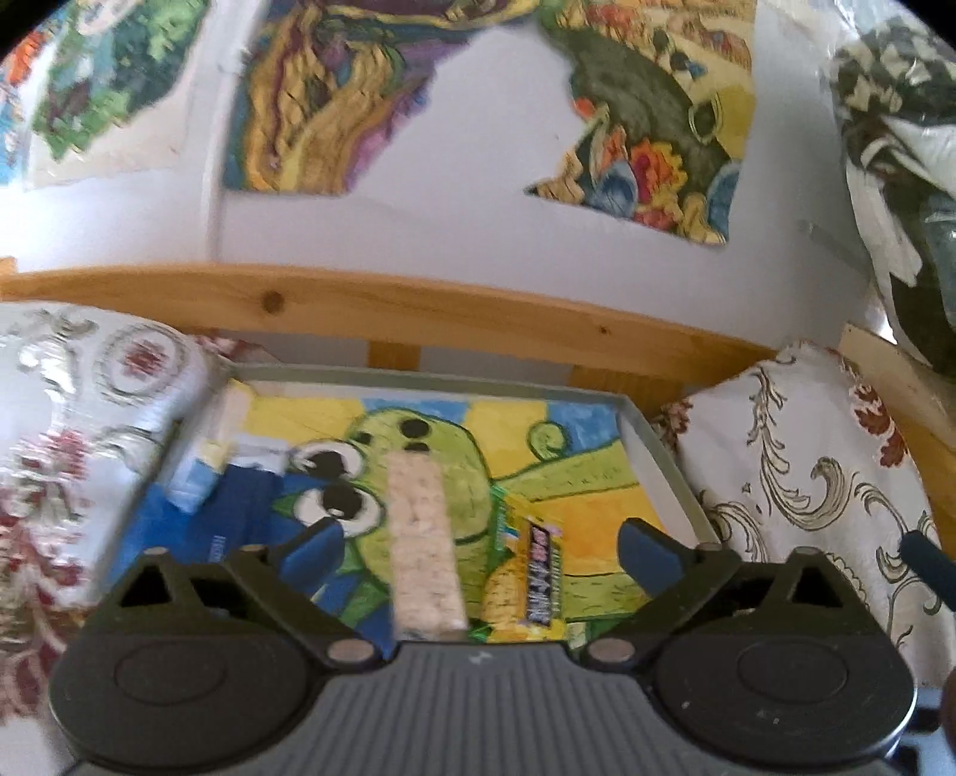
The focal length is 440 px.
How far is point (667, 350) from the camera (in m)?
0.40
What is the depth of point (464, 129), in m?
0.34
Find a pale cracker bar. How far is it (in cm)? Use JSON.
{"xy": [426, 588], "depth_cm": 21.0}
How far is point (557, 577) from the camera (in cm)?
24.6
